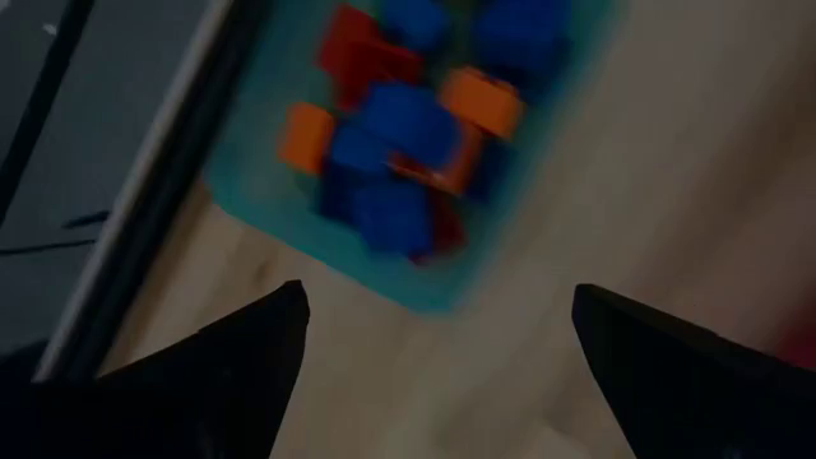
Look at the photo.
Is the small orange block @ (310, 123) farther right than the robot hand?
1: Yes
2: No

2

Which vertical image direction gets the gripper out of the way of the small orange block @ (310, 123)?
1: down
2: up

1

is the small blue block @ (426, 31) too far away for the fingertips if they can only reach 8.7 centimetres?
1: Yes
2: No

1

